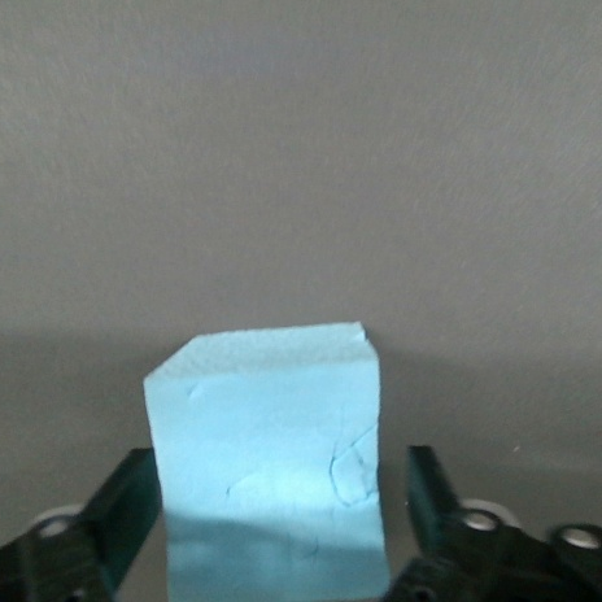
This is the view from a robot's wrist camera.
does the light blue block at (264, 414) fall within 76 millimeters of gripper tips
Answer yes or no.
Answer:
yes
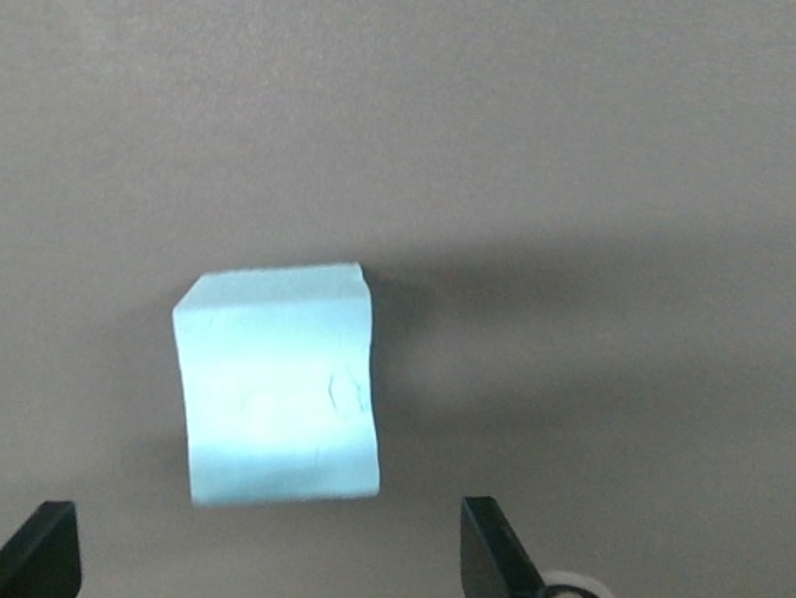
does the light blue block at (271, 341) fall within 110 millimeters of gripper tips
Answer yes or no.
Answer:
yes
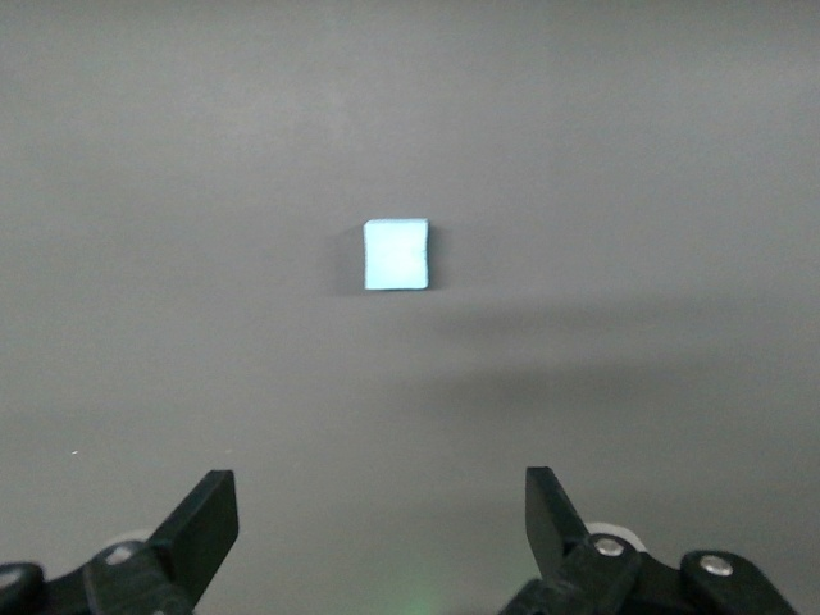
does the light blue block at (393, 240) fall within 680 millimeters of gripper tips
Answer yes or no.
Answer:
yes
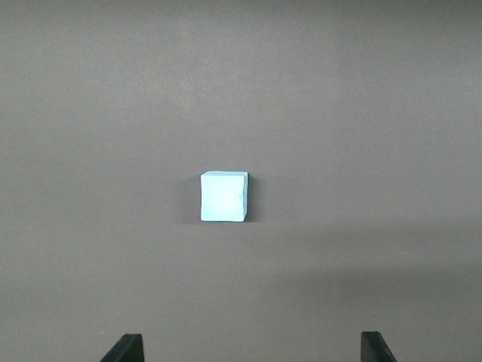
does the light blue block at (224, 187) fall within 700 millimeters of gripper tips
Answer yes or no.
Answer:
yes
